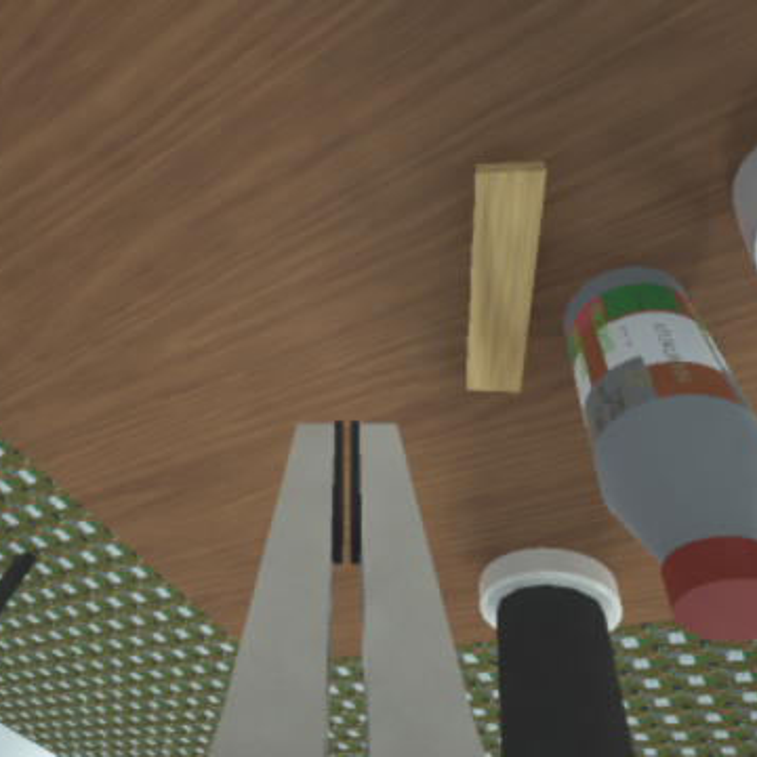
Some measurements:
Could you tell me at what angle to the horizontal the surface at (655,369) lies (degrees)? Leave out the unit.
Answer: 90
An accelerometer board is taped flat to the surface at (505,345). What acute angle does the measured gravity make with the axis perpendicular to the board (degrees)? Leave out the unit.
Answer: 0
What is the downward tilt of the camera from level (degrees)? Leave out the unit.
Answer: 51
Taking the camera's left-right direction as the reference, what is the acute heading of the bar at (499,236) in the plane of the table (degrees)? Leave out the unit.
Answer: 87
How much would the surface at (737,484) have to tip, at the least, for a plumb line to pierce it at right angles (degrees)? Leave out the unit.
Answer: 66
